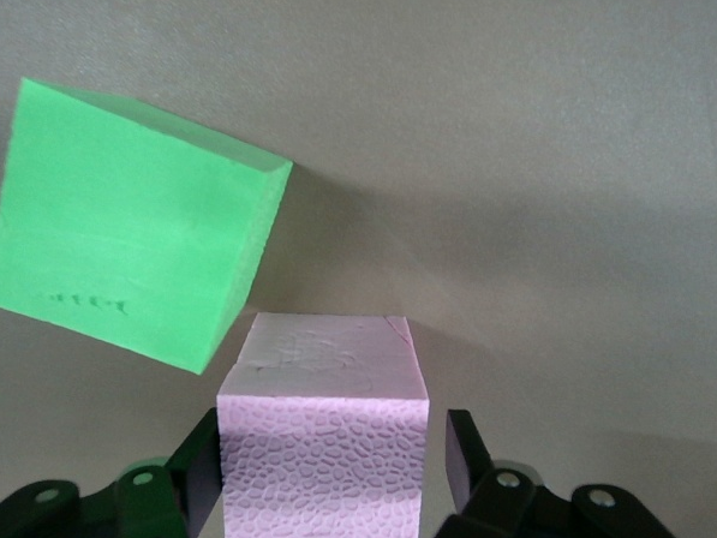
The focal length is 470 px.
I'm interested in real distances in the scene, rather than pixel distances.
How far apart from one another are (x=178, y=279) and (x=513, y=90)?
131 mm

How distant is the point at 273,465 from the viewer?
129mm

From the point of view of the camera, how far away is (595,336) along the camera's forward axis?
0.192 m

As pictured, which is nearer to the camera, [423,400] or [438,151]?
[423,400]

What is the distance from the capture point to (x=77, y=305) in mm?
124

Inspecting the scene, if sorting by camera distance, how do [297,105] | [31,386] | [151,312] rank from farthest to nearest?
[31,386]
[297,105]
[151,312]

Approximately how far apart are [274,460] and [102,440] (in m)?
0.118

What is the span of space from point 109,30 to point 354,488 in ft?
0.558

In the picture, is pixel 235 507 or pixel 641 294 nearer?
pixel 235 507

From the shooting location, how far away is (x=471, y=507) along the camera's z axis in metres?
0.096

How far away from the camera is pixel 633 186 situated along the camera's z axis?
0.576 ft

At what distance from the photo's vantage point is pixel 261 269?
184 mm

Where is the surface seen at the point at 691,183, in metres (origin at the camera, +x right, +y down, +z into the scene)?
(0.128, -0.033, 0.175)

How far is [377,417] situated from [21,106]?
0.385 ft

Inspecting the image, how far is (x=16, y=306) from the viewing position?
0.123 m

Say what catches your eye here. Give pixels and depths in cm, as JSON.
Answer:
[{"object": "green block", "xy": [129, 257], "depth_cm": 12.0}, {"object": "pink block", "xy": [321, 419], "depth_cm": 12.7}]

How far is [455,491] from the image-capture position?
5.41 inches

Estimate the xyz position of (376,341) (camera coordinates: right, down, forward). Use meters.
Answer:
(0.006, 0.026, 0.165)
